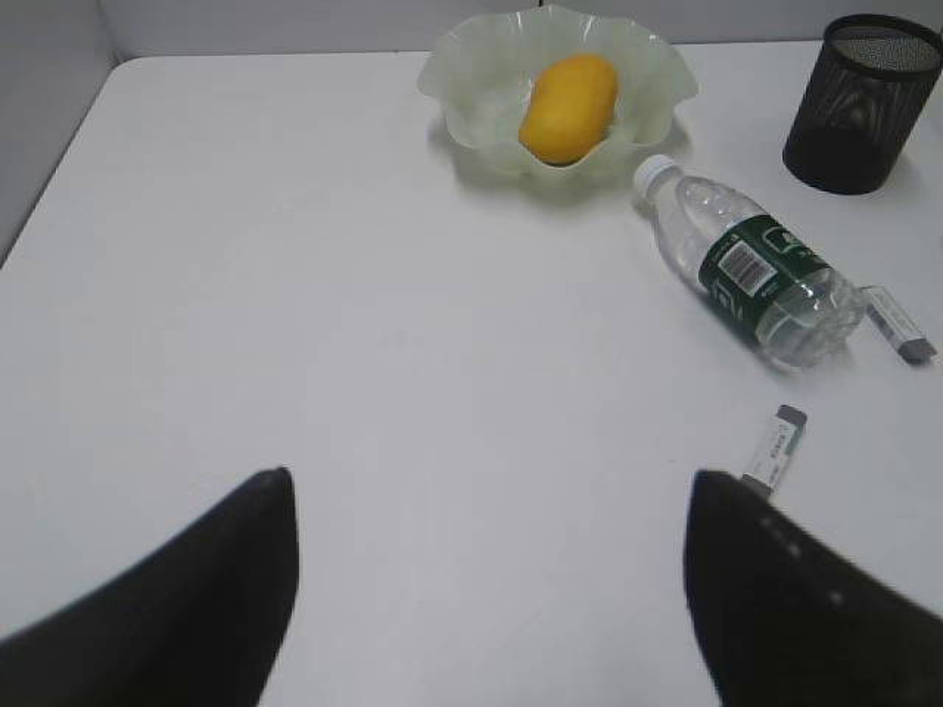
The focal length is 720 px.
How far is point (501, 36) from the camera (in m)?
0.620
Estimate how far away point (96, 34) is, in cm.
64.4
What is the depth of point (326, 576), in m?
0.358
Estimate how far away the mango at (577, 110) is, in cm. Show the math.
Real span ≈ 6.4 cm
Edge pixels: (532, 95), (610, 121)
Span in the image = √((610 - 532)² + (121 - 95)²) = 82 px
Distance from the camera = focal length × real span / span in the image = 720 × 6.4 / 82 = 56.2 cm
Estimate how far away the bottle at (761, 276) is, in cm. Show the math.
Real span ≈ 17.7 cm
Edge pixels: (639, 168), (840, 346)
Span in the image = √((840 - 639)² + (346 - 168)²) = 268 px
Distance from the camera = focal length × real span / span in the image = 720 × 17.7 / 268 = 47.6 cm
